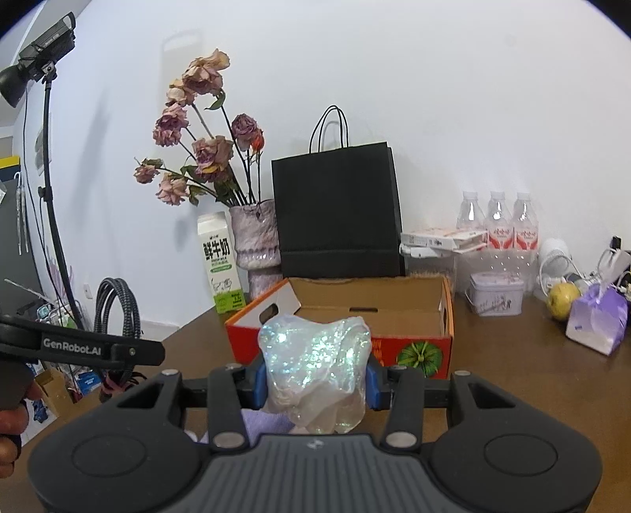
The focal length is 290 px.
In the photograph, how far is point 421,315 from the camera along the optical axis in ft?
1.712

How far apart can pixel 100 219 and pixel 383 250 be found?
4.001ft

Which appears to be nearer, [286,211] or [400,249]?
[400,249]

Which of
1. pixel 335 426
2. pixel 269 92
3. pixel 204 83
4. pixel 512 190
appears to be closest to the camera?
pixel 335 426

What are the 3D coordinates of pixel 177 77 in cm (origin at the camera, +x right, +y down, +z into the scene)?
(-43.8, -65.5, 67.6)

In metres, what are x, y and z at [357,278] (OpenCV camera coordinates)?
(0.080, -0.013, 0.570)

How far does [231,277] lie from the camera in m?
0.653

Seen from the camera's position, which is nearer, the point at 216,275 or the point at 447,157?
the point at 447,157

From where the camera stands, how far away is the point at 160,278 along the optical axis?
0.972m

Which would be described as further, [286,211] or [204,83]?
[286,211]

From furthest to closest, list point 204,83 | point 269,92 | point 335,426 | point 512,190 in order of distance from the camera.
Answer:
point 269,92 → point 512,190 → point 204,83 → point 335,426

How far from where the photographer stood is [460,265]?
54.5 cm

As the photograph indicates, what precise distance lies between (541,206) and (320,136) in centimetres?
52.2

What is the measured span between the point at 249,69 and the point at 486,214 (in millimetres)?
676

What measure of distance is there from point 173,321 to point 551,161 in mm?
1267

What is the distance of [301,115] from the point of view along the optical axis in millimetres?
606

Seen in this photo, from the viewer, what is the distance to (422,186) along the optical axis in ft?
1.877

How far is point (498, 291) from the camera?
1.495 ft

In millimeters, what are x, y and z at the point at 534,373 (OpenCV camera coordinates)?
(294, 119, 301)

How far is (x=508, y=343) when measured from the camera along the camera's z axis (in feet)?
1.247

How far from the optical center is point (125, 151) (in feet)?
2.785

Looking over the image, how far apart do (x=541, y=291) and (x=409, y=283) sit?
308 millimetres

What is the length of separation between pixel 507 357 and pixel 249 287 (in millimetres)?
568
